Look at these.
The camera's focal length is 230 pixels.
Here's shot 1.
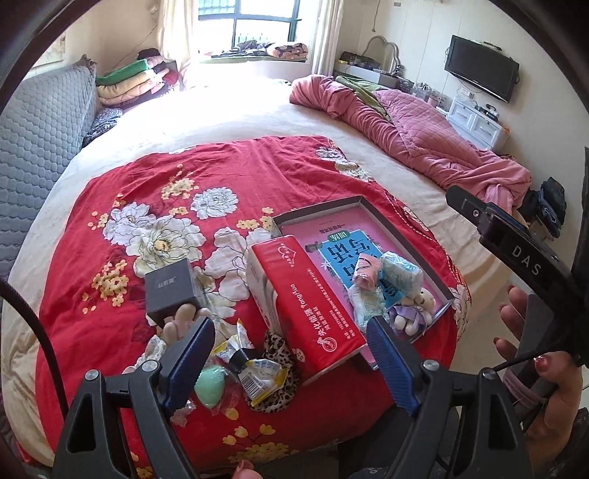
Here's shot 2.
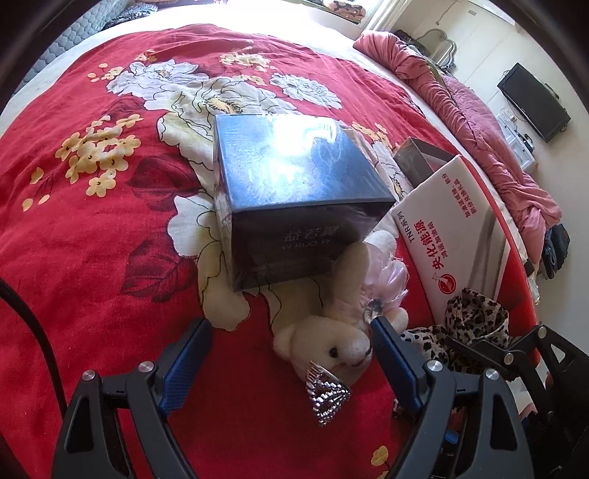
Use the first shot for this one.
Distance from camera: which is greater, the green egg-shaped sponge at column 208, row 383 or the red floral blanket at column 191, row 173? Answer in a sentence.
The red floral blanket lies farther out.
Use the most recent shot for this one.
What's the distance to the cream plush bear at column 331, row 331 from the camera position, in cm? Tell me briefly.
Maybe 10.2 centimeters.
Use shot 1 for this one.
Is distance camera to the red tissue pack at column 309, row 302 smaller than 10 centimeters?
No
